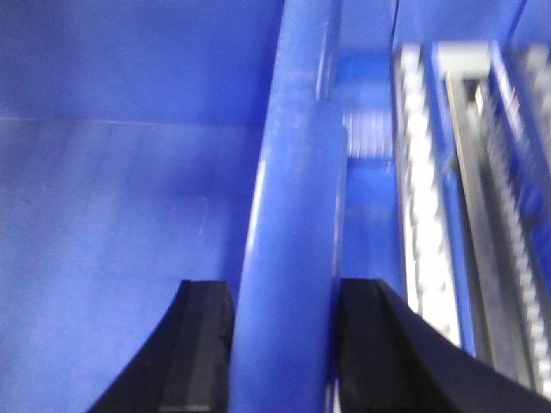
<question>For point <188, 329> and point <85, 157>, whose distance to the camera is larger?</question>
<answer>point <85, 157></answer>
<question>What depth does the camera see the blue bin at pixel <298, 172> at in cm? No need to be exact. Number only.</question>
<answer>11</answer>
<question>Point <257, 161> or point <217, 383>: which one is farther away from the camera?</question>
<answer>point <257, 161></answer>
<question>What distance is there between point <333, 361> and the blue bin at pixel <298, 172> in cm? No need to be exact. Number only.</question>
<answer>5</answer>
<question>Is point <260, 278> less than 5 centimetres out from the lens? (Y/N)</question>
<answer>N</answer>
